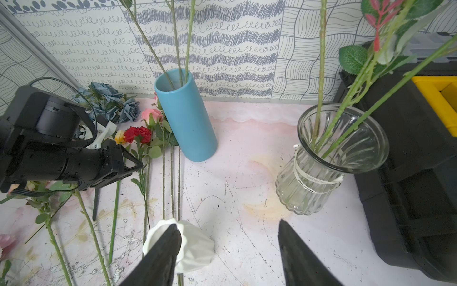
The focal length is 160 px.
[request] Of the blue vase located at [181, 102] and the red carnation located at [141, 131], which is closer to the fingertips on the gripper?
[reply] the blue vase
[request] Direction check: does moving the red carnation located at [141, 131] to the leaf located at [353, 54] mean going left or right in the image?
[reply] right
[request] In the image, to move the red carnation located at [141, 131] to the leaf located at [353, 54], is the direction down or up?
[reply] up
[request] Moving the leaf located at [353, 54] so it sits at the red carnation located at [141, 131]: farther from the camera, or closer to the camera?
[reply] farther
